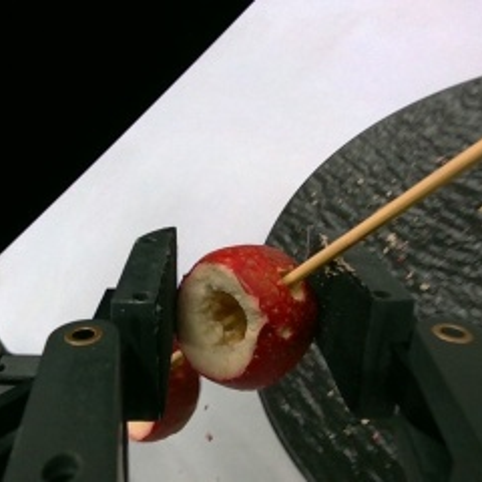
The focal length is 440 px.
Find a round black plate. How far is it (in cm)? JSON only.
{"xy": [470, 244], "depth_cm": 17.4}
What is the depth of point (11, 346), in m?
0.353
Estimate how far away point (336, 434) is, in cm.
15.3
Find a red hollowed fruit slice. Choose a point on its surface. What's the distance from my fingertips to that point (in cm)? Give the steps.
Where the fingertips would meet: pixel (246, 266), depth ~ 11.2 cm
Red hollowed fruit slice: pixel (246, 316), depth ~ 9.2 cm
Ahead = object depth - fingertip depth = 9.2 - 11.2 = -2.0 cm
Right of the fingertips ~ -0.2 cm
Down from the fingertips ~ 0.9 cm
Straight-line distance = sqrt(ahead**2 + right**2 + down**2) = sqrt((-2.0)**2 + (-0.2)**2 + 0.9**2) = 2.2 cm
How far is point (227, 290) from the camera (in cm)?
8.8
